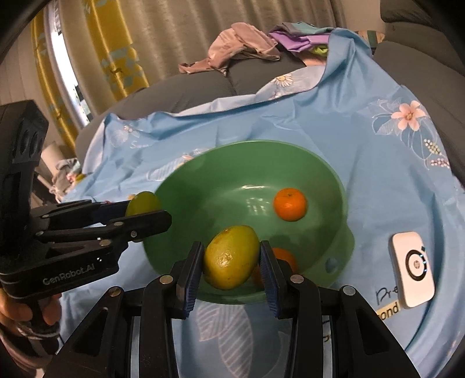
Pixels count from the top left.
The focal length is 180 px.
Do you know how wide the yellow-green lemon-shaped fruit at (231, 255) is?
about 0.033 m
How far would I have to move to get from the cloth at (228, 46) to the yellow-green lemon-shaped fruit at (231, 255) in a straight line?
about 0.645 m
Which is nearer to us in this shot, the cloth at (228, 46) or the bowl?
the bowl
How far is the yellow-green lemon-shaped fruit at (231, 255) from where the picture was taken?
about 0.100 m
